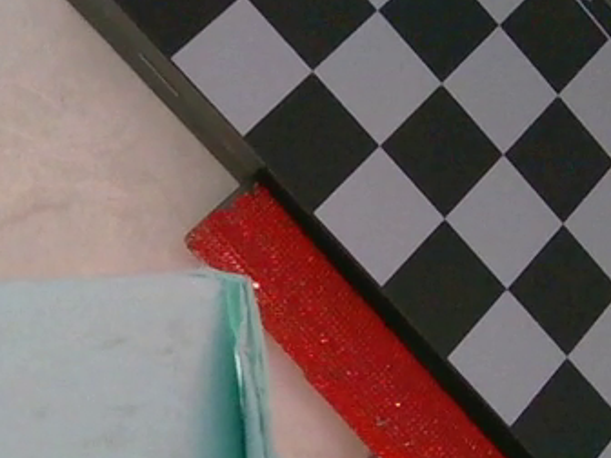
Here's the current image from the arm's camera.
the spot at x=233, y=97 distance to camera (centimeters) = 27.3
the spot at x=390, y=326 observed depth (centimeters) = 28.9
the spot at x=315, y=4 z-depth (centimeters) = 28.9
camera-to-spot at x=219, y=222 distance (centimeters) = 26.9
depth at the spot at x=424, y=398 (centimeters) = 28.6
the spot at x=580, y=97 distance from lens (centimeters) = 32.6
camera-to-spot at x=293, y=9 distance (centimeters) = 28.6
